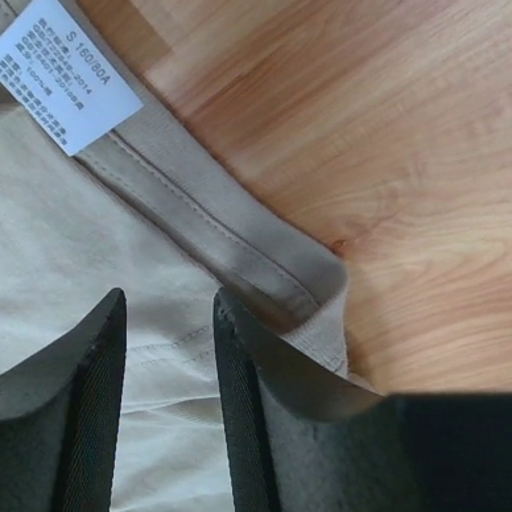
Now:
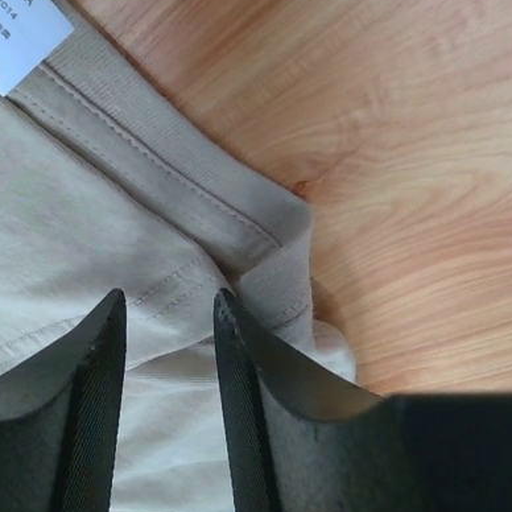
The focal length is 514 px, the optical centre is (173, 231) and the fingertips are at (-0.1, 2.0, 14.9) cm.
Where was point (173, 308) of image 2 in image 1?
[206, 357]
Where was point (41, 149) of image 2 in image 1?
[98, 201]
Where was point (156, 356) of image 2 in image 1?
[188, 399]
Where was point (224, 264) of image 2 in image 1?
[263, 315]
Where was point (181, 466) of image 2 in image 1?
[204, 496]
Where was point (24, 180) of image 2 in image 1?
[79, 227]
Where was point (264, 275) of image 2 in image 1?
[305, 335]
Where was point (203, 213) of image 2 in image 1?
[244, 264]
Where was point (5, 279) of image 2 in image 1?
[54, 314]
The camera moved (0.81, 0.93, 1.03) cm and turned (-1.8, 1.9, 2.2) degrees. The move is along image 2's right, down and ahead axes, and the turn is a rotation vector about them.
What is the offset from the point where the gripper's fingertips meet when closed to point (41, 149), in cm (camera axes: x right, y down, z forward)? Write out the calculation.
In image 1: (98, 201)
Lens distortion: small
With the camera's turn undone = (98, 201) rotated by (1.8, -1.9, -2.2) degrees = (79, 188)
Shift in y = 188 - 149 = 39 px
Pixels from centre = 188 - 231 = -43 px
Depth = (focal length * move down - pixels from centre * move ahead) / shift = (514 * 0.93 - (-43) * 1.03) / 39 = (478.02 - (-44.29)) / 39 = 522.31 / 39 = 13.4 cm
Right of the camera = (x - centre x) * depth / focal length = (41 - 173) * 13.4 / 514 = -3.4 cm
Down from the camera = (y - centre y) * depth / focal length = (149 - 231) * 13.4 / 514 = -2.1 cm
Offset = (right, down, depth) - fingertips = (-3.4, -2.1, 13.4) - (-0.1, 2.0, 14.9) = (-3.3, -4.1, -1.5) cm
Is that point where the fingertips would close? no
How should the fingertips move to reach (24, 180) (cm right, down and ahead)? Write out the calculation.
In image 1: (79, 227)
Lens distortion: small
With the camera's turn undone = (79, 227) rotated by (1.8, -1.9, -2.2) degrees = (61, 215)
Shift in x = 61 - 24 = 37 px
Pixels from centre = 61 - 173 = -112 px
Depth = (focal length * move right - pixels from centre * move ahead) / shift = (514 * 0.81 - (-112) * 1.03) / 37 = (416.34 - (-115.36)) / 37 = 531.7 / 37 = 14.4 cm
Right of the camera = (x - centre x) * depth / focal length = (24 - 173) * 14.4 / 514 = -4.2 cm
Down from the camera = (y - centre y) * depth / focal length = (180 - 231) * 14.4 / 514 = -1.4 cm
Offset = (right, down, depth) - fingertips = (-4.2, -1.4, 14.4) - (-0.1, 2.0, 14.9) = (-4.1, -3.4, -0.5) cm
Is that point where the fingertips would close? no
